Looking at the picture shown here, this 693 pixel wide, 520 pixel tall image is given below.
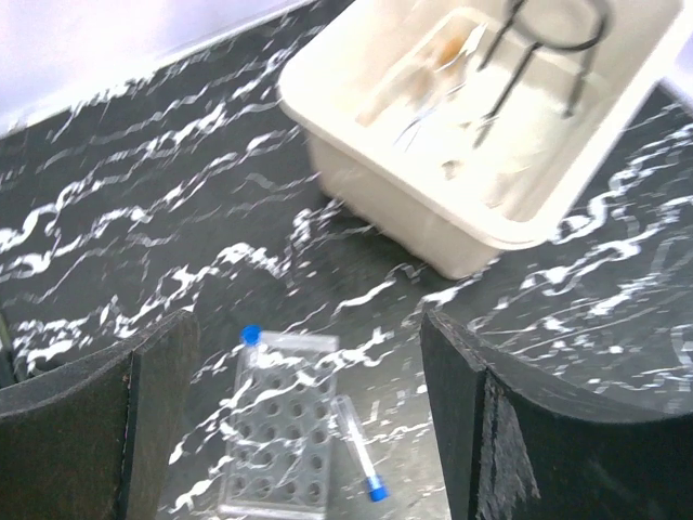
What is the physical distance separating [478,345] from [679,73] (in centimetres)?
58.0

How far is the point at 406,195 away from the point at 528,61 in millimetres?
268

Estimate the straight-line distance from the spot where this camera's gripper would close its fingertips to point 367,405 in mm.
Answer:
260

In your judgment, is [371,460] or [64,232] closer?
[371,460]

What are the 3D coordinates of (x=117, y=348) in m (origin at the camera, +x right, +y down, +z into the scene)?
(-0.054, 0.021, 0.108)

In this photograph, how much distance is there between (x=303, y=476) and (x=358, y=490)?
44 millimetres

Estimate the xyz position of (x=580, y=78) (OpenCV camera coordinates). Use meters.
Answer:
(0.234, -0.181, 0.475)

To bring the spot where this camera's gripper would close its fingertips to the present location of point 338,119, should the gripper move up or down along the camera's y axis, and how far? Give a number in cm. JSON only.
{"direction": "up", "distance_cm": 11.3}

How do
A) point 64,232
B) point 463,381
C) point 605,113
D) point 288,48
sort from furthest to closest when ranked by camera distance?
point 288,48 → point 64,232 → point 605,113 → point 463,381

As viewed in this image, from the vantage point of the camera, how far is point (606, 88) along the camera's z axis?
1.471 feet

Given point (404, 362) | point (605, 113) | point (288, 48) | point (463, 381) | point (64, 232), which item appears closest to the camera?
point (463, 381)

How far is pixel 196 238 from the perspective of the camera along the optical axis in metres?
0.440

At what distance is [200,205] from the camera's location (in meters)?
0.453

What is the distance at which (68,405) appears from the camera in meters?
0.074

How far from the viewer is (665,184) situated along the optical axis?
18.84 inches

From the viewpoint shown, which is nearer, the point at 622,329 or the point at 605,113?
the point at 605,113

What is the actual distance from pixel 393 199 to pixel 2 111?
1.482ft

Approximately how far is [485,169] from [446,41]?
147 mm

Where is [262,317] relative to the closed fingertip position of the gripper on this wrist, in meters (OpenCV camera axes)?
(-0.062, 0.032, 0.264)

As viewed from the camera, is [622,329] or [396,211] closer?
[396,211]

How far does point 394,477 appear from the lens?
36.6cm

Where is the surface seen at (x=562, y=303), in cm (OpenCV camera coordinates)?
(19.4, 4.0, 42.7)

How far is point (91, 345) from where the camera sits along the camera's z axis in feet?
1.307

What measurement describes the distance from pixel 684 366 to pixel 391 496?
0.276 metres

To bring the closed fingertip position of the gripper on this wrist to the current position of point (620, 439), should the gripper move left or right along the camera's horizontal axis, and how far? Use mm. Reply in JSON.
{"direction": "right", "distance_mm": 42}

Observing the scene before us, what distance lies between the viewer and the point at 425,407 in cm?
38.7

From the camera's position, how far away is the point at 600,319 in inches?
16.63
